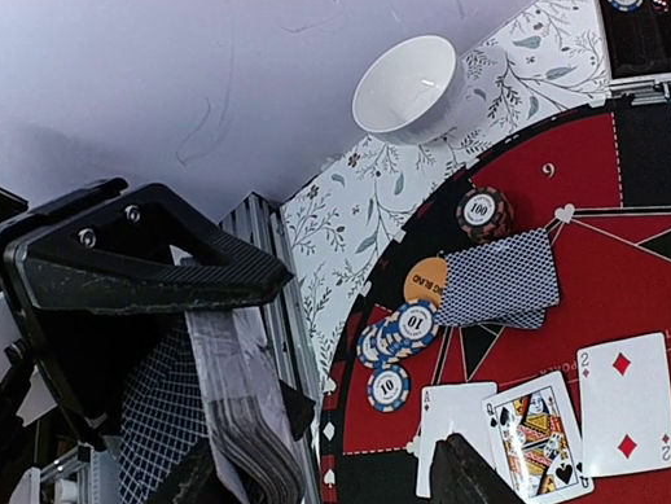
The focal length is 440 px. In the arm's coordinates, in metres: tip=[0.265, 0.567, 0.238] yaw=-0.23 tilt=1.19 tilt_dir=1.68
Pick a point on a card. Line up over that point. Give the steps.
Card: at (623, 373)
Where the gripper would land: (330, 457)
Gap right in the image ≈ 0.060 m
Gap up in the image ≈ 0.044 m
Image right, in the arm's axes = (cos(yaw), sin(yaw)) = (cos(-0.23), sin(-0.23)) = (0.974, -0.228)
Image up, in the arm's axes = (-sin(yaw), cos(yaw)) = (0.228, 0.974)
Move = gap right * image right + gap up * image up = 0.060 * (0.974, -0.228) + 0.044 * (0.228, 0.974) = (0.068, 0.029) m
Goal = tip + move = (0.265, 0.567) + (0.068, 0.029) = (0.333, 0.596) m
Distance to move = sqrt(0.068^2 + 0.029^2) = 0.074 m
Lined up to begin with (within 0.02 m)? 0.074 >= 0.02, so no
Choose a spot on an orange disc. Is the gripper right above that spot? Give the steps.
Orange disc: at (424, 283)
Where the gripper would land: (330, 457)
Gap right in the image ≈ -0.073 m (measured in the arm's xy plane; from this camera angle, the point appears right of the landing spot)
Gap up in the image ≈ 0.161 m
Image right, in the arm's axes = (cos(yaw), sin(yaw)) = (cos(-0.23), sin(-0.23)) = (0.974, -0.228)
Image up, in the arm's axes = (-sin(yaw), cos(yaw)) = (0.228, 0.974)
Move = gap right * image right + gap up * image up = -0.073 * (0.974, -0.228) + 0.161 * (0.228, 0.974) = (-0.034, 0.173) m
Goal = tip + move = (0.265, 0.567) + (-0.034, 0.173) = (0.231, 0.740) m
Distance to move = sqrt((-0.034)^2 + 0.173^2) = 0.176 m
Lined up (within 0.02 m)? 0.176 >= 0.02, so no
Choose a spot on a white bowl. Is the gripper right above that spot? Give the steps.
White bowl: at (407, 95)
Where the gripper would land: (330, 457)
Gap right in the image ≈ -0.039 m (measured in the arm's xy plane; from this camera angle, the point appears right of the landing spot)
Gap up in the image ≈ 0.349 m
Image right, in the arm's axes = (cos(yaw), sin(yaw)) = (cos(-0.23), sin(-0.23)) = (0.974, -0.228)
Image up, in the arm's axes = (-sin(yaw), cos(yaw)) = (0.228, 0.974)
Move = gap right * image right + gap up * image up = -0.039 * (0.974, -0.228) + 0.349 * (0.228, 0.974) = (0.042, 0.349) m
Goal = tip + move = (0.265, 0.567) + (0.042, 0.349) = (0.307, 0.916) m
Distance to move = sqrt(0.042^2 + 0.349^2) = 0.352 m
Lined up (within 0.02 m)? 0.352 >= 0.02, so no
